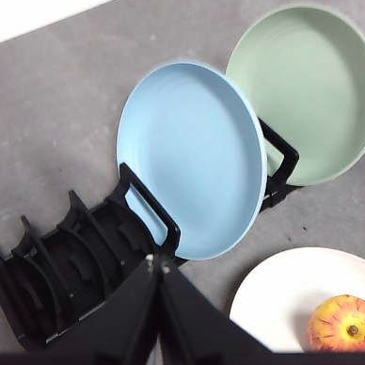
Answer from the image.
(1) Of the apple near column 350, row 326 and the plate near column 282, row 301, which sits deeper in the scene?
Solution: the plate
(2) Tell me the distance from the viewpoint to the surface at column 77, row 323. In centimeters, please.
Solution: ~41.9 cm
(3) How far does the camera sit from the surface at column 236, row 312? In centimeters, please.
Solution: ~44.2 cm
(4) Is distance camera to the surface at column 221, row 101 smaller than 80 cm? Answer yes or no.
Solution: yes
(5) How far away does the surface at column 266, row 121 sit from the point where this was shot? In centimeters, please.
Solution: ~54.7 cm
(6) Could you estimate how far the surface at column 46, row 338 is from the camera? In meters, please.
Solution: ~0.409 m
